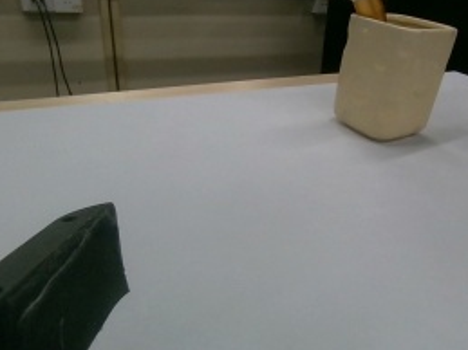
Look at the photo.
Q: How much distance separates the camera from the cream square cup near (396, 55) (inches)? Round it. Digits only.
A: 14
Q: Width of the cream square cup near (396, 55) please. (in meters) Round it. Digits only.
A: 0.10
